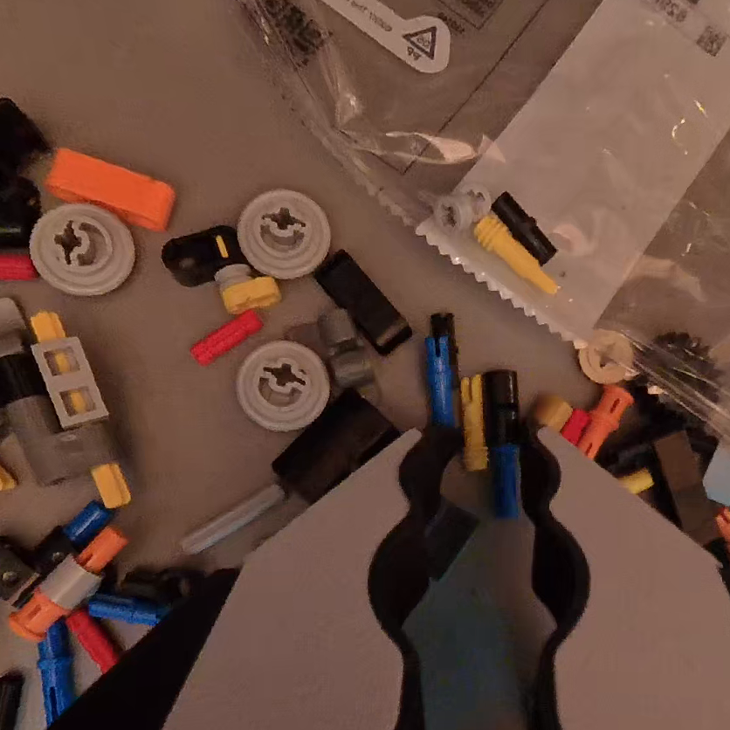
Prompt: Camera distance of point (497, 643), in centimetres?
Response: 14.3 cm.

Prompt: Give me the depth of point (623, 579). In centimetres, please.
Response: 8.4 cm.

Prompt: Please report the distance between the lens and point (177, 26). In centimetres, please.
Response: 17.5 cm.

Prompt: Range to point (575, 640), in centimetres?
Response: 7.5 cm.

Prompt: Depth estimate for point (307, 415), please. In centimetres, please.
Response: 15.1 cm.

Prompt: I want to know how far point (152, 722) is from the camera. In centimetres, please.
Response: 7.1 cm.

